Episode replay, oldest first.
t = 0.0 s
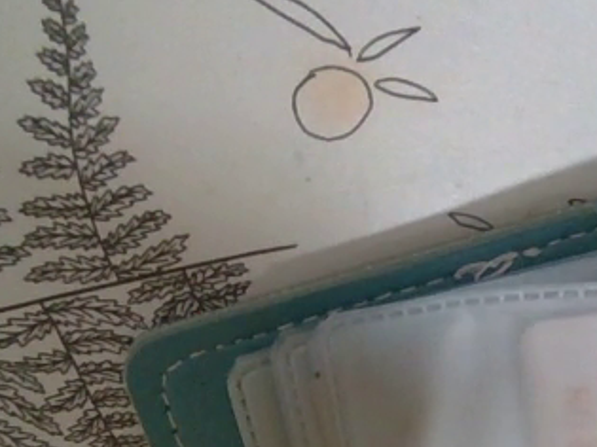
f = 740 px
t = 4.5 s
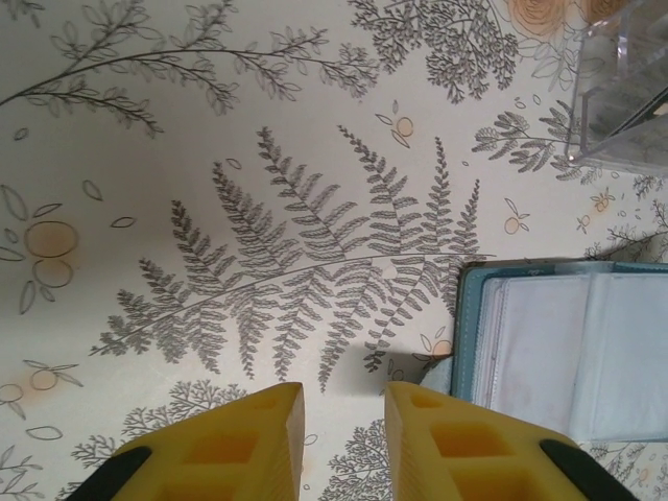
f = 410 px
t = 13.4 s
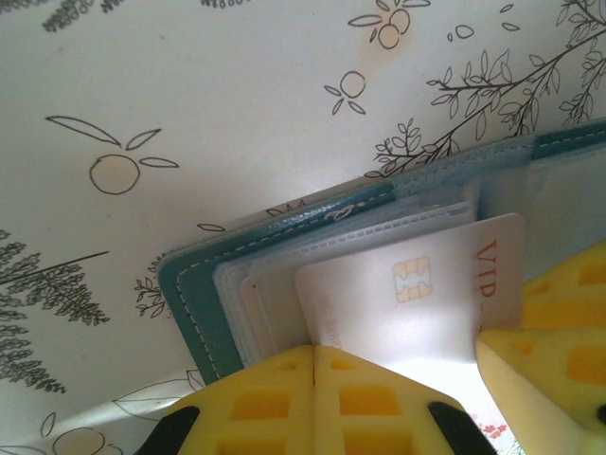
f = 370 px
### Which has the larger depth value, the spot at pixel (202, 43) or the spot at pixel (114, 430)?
The spot at pixel (114, 430).

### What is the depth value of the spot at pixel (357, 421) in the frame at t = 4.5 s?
173 mm.

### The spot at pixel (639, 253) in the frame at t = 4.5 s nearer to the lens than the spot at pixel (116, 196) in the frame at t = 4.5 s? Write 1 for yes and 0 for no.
0

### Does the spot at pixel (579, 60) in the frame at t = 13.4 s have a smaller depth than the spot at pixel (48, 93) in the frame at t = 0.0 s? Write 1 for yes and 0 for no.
0

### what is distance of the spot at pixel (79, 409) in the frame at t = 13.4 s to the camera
84 mm.

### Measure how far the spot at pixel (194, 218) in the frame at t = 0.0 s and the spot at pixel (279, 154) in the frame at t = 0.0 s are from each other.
12 mm.

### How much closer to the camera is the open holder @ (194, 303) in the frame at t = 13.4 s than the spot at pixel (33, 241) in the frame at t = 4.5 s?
33 mm.

